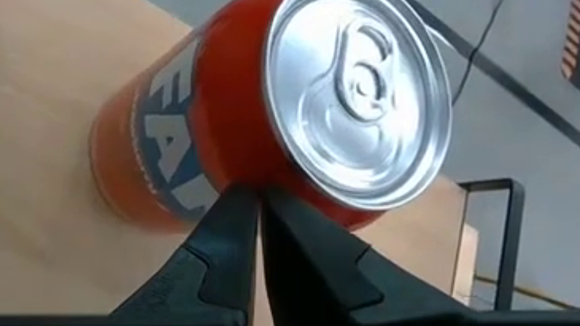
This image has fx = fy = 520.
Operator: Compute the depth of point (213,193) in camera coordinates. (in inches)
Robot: 4.8 in.
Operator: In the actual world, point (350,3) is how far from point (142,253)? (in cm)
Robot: 13.5 cm.
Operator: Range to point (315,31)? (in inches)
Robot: 4.5 in.
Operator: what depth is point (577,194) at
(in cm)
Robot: 225.4 cm.
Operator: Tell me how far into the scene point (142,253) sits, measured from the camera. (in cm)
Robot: 20.7 cm.
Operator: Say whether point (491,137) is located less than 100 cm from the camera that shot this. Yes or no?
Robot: No.
